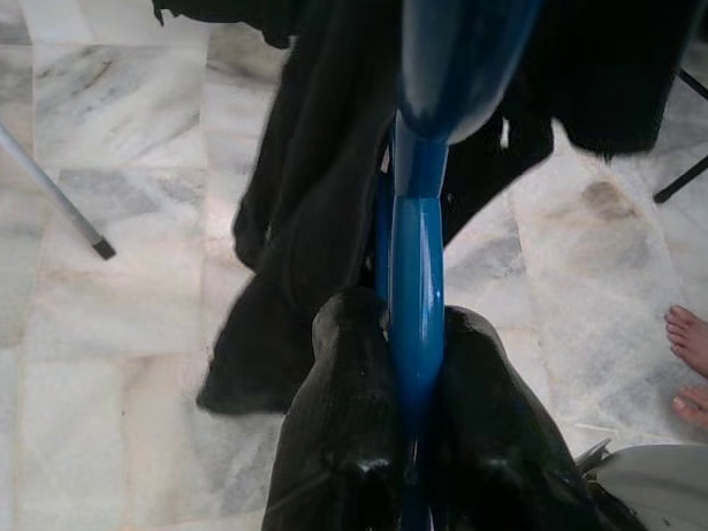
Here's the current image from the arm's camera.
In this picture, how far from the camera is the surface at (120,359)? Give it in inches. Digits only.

29.5

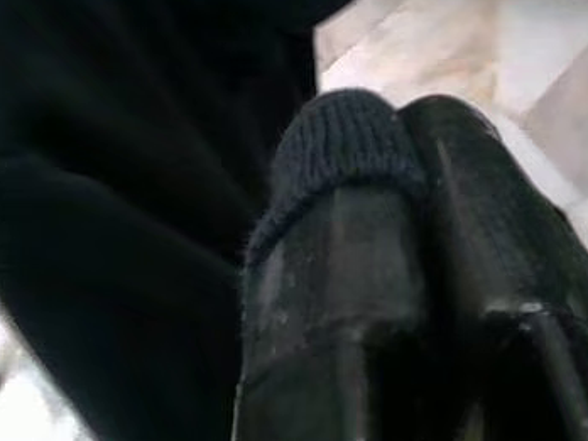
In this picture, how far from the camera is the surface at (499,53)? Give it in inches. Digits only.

40.2

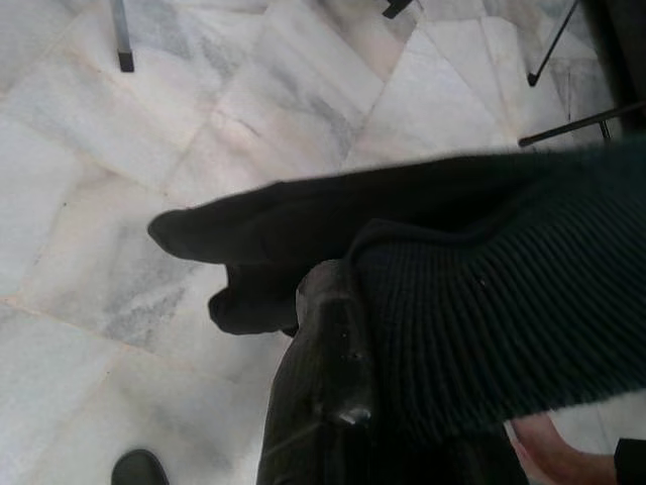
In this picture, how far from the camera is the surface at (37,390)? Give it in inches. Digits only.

22.8

